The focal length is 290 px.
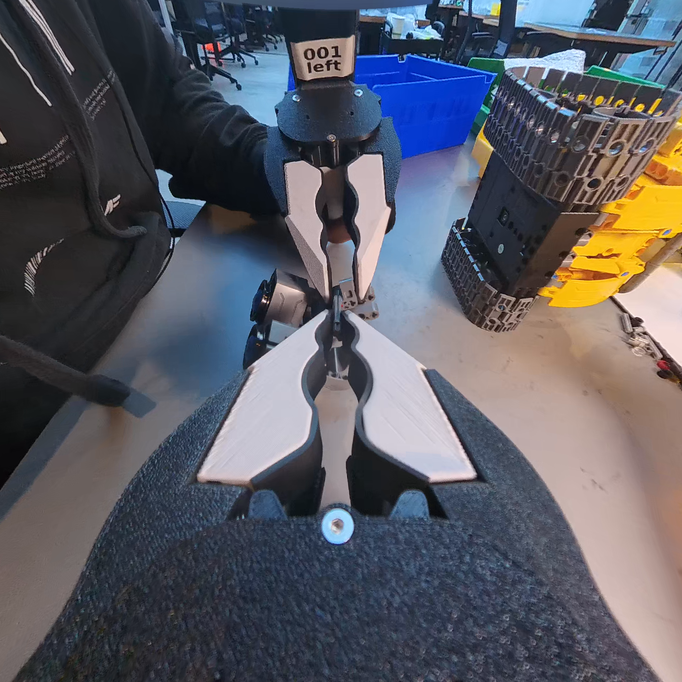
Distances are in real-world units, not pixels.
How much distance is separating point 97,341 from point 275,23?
23.881 feet

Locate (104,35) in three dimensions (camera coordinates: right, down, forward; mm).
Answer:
(-200, -258, 242)

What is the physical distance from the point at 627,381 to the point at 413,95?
447 millimetres

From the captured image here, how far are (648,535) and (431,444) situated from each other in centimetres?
18.4

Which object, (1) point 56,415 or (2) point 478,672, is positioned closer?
(2) point 478,672

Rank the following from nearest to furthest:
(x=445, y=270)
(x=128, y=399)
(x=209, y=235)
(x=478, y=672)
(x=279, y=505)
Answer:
1. (x=478, y=672)
2. (x=279, y=505)
3. (x=128, y=399)
4. (x=445, y=270)
5. (x=209, y=235)

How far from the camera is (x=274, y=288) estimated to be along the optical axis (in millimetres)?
177

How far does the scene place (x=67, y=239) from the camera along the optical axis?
0.187 m

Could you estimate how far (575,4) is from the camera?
265.2cm

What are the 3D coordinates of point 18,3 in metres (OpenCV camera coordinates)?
(-0.170, -0.178, 0.151)

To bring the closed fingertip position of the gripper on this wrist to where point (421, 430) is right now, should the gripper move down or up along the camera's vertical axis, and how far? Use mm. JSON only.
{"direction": "down", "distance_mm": 38}

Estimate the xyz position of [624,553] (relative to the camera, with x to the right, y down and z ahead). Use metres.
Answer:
(0.147, 0.110, 0.149)

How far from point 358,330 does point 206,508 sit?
78 mm

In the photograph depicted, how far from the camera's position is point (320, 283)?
0.588 ft

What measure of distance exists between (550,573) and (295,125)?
9.68 inches

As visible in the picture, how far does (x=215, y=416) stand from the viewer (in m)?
0.078

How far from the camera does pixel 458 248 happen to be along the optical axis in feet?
0.880

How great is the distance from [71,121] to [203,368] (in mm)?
174

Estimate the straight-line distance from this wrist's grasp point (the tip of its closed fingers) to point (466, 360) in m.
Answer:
0.125

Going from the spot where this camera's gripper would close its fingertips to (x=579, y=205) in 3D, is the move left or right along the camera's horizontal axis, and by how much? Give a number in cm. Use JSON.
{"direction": "right", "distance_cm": 13.7}

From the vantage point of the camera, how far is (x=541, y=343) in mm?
239

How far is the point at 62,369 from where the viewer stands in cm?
16.3

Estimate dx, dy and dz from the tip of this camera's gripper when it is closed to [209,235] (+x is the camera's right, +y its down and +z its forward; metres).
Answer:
(-0.145, -0.102, 0.163)

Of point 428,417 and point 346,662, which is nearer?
point 346,662

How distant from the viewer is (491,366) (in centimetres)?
22.2

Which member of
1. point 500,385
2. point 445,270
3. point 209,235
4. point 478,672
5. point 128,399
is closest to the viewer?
point 478,672

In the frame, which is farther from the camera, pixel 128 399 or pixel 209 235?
pixel 209 235
